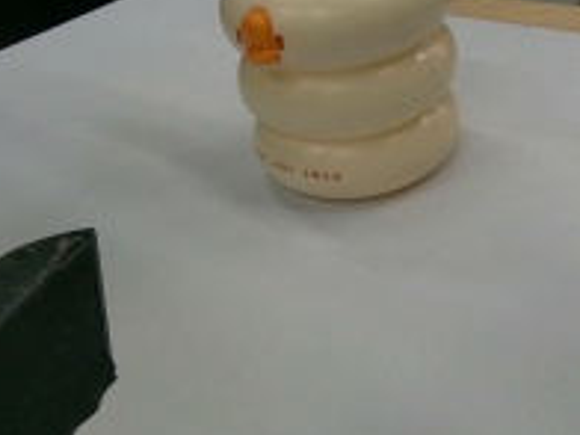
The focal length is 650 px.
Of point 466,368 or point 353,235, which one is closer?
point 466,368

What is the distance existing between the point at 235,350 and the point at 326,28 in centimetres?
12.7

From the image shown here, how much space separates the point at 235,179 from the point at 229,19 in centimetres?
9.2

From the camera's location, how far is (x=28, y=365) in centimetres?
7.3

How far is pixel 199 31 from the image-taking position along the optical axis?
53.3cm

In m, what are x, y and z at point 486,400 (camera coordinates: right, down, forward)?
(0.063, 0.058, 0.200)

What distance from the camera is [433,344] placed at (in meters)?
0.223

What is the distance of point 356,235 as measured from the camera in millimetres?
280

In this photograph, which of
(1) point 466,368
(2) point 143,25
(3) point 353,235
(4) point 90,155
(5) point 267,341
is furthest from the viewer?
(2) point 143,25

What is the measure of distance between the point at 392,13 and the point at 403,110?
43 millimetres

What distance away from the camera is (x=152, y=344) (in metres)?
0.252

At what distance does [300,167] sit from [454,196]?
0.233ft

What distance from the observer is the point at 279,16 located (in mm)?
248

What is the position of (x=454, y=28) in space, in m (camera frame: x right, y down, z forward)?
(0.116, -0.134, 0.444)

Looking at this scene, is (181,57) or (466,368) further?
(181,57)

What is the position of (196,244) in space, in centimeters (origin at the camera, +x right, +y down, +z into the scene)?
(-4.2, 1.2, 29.7)

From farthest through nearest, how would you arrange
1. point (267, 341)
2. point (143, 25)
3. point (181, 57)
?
1. point (143, 25)
2. point (181, 57)
3. point (267, 341)

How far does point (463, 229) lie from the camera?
0.269 m

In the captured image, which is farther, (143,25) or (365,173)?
(143,25)

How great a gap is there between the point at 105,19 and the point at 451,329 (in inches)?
19.58

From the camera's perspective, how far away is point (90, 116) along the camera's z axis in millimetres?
434

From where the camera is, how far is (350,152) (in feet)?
0.918

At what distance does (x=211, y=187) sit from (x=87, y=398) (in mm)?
252
